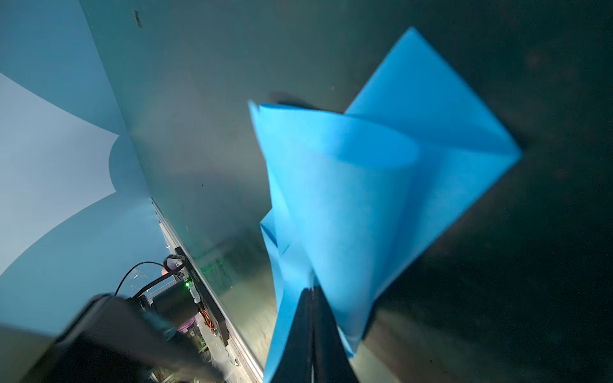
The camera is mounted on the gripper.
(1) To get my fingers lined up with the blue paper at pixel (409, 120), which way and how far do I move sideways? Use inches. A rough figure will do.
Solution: 1 inch right.
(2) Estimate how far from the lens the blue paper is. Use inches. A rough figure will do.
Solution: Approximately 2 inches.
